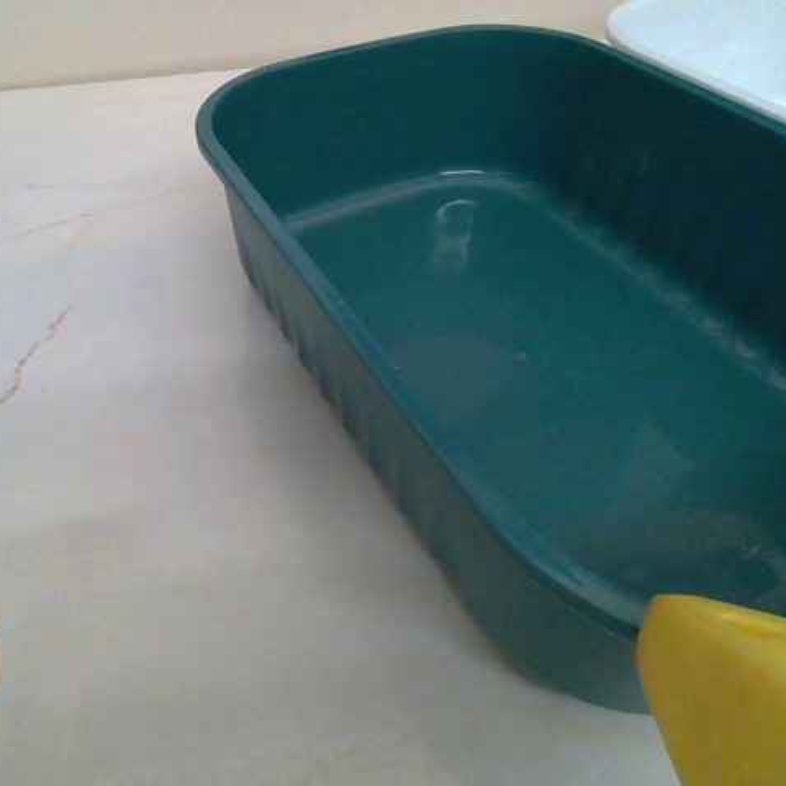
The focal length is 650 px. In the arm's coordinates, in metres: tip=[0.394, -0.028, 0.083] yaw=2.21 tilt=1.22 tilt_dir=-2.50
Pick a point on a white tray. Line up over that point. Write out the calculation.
White tray: pixel (755, 49)
Going straight down, the gripper lands at: (320, 762)
Error right in the image ≈ 0.222 m
Error up in the image ≈ 0.301 m
Image right, in the arm's axes = (cos(yaw), sin(yaw)) = (cos(2.21), sin(2.21)) = (-0.597, 0.803)
Image up, in the arm's axes = (-sin(yaw), cos(yaw)) = (-0.803, -0.597)
Move = error right · image right + error up · image up = 0.222 · (-0.597, 0.803) + 0.301 · (-0.803, -0.597) = (-0.374, -0.001) m
Goal = tip + move = (0.394, -0.028) + (-0.374, -0.001) = (0.020, -0.029) m
Distance to move = √((-0.374)² + (-0.001)²) = 0.374 m
Already lined up (within 0.02 m)? 0.374 ≥ 0.02, so no
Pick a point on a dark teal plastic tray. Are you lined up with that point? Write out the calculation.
Dark teal plastic tray: pixel (537, 254)
Going straight down, the gripper lands at: (320, 762)
Error right in the image ≈ 0.090 m
Error up in the image ≈ 0.178 m
Image right, in the arm's axes = (cos(yaw), sin(yaw)) = (cos(2.21), sin(2.21)) = (-0.597, 0.803)
Image up, in the arm's axes = (-sin(yaw), cos(yaw)) = (-0.803, -0.597)
Move = error right · image right + error up · image up = 0.090 · (-0.597, 0.803) + 0.178 · (-0.803, -0.597) = (-0.197, -0.034) m
Goal = tip + move = (0.394, -0.028) + (-0.197, -0.034) = (0.197, -0.062) m
Distance to move = √((-0.197)² + (-0.034)²) = 0.200 m
Lined up (within 0.02 m)? 0.200 ≥ 0.02, so no
